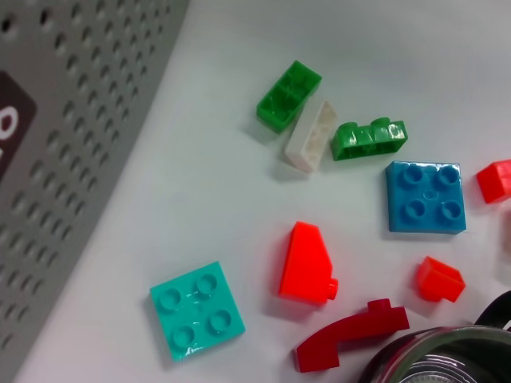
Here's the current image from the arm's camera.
Side to side, the width of the green block at [283, 103] is about 17 millimeters.
For the teal block at [200, 318], the width is 31 millimeters.
